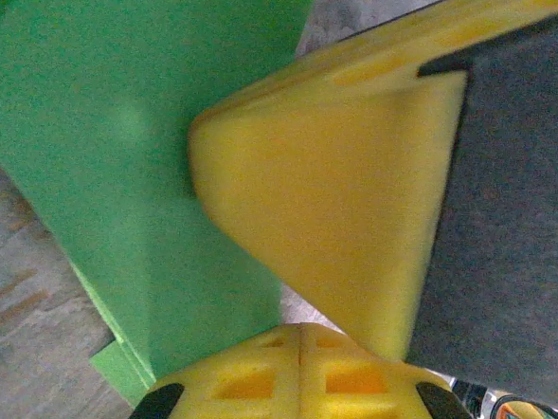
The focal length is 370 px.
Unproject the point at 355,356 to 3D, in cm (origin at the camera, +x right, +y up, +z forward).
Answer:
(1.5, -2.9, 7.2)

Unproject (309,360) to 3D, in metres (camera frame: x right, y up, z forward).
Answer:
(0.006, -0.029, 0.071)

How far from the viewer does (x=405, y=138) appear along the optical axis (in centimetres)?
3.4

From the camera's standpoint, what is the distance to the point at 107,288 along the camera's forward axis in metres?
0.057

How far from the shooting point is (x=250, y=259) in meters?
0.079

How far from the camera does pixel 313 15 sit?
0.249 feet

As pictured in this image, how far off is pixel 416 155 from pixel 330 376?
0.171 ft

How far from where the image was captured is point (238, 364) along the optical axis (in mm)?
72

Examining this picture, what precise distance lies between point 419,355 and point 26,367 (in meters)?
0.052

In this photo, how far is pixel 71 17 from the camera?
44 mm

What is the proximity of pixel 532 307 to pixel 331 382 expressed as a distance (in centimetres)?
4.3

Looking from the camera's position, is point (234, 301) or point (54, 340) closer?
point (54, 340)

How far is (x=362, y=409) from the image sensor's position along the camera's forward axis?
0.058 meters

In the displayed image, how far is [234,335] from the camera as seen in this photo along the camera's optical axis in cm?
8.0

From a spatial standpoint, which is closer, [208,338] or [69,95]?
[69,95]

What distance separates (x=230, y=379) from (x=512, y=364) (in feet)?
0.159

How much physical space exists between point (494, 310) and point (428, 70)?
2.6 centimetres

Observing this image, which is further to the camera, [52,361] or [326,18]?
[326,18]

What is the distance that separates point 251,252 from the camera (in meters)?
0.056

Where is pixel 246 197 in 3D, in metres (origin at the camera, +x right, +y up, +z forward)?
(-0.004, 0.002, 0.052)
